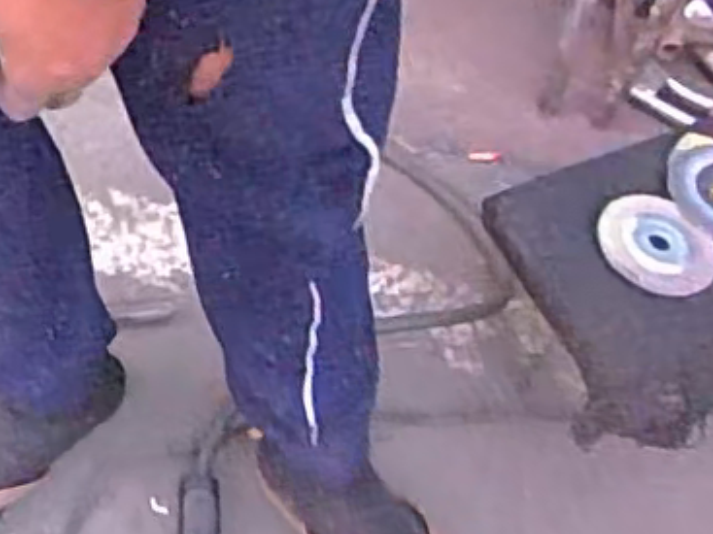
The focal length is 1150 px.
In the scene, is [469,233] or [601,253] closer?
[601,253]

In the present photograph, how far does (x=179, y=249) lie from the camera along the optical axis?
1.053m

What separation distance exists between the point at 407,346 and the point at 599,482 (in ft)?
0.640

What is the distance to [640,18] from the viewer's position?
1242 mm

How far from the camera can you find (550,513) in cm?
95.4

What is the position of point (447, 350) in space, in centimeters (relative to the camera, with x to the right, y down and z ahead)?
(7.7, 7.4, 103.8)

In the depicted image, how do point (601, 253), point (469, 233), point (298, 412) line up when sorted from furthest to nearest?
1. point (469, 233)
2. point (601, 253)
3. point (298, 412)

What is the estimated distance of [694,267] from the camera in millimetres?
859

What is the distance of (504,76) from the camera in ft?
4.288

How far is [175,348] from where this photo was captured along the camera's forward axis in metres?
1.006

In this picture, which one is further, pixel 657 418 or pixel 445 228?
pixel 445 228

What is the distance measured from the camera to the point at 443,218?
3.631ft

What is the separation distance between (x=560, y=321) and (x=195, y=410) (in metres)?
0.306

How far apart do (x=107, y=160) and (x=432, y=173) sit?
30.8 cm

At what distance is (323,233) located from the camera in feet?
2.244

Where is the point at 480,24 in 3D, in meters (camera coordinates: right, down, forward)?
(0.129, -0.262, 1.331)

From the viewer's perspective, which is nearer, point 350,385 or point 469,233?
point 350,385

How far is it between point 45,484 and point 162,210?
11.23 inches

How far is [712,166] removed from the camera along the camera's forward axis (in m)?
0.925

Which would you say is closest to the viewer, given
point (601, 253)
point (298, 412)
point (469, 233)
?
point (298, 412)

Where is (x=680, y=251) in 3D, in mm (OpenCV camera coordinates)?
(221, -8, 865)

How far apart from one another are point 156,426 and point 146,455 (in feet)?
0.096

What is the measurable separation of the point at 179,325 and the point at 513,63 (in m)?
0.499
